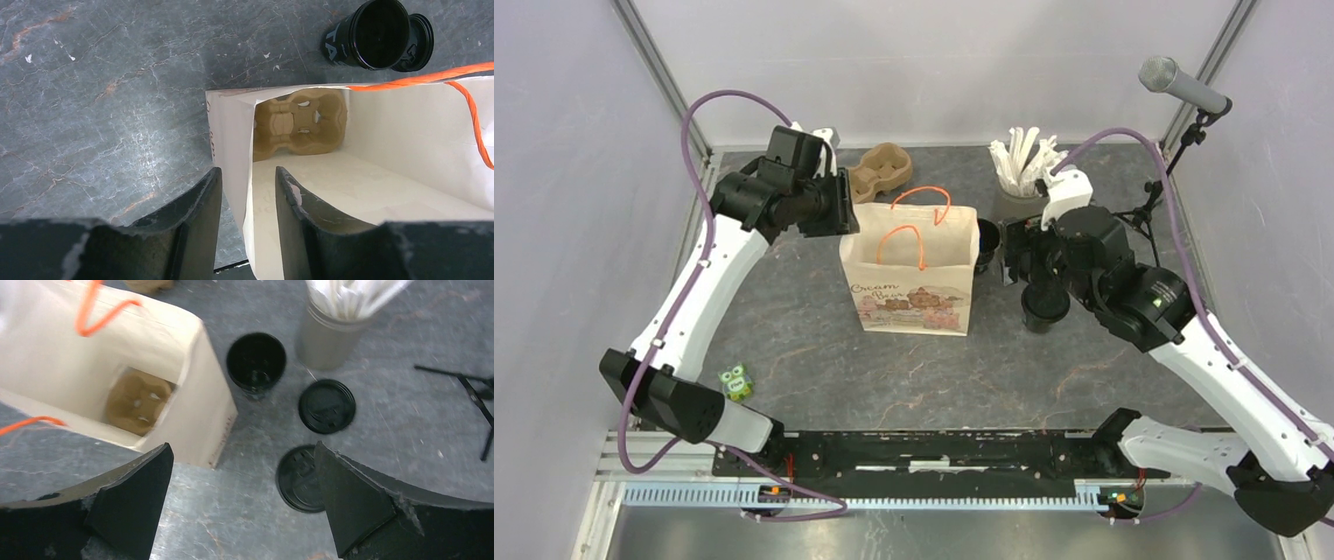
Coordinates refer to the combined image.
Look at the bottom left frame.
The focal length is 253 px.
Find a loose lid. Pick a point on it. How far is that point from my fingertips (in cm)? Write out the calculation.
Where the fingertips would meet: pixel (243, 449), depth ≈ 15.0 cm
Loose lid: pixel (326, 405), depth ≈ 42.4 cm
Forward = object depth - fingertip depth = 42.4 - 15.0 = 27.4 cm
Right of the fingertips ≈ 13.8 cm
Down from the fingertips ≈ -4.2 cm
Distance = √(forward² + right² + down²) = √(27.4² + 13.8² + (-4.2)²) = 31.0 cm
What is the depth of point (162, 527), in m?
0.421
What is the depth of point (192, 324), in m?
0.205
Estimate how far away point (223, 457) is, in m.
0.441
